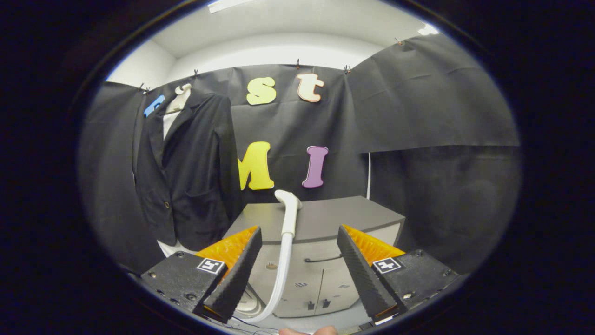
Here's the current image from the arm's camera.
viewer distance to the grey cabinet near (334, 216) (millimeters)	456
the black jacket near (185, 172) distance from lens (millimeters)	350
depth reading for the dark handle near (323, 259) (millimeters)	341
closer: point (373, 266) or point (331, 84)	point (373, 266)
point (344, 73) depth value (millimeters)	891
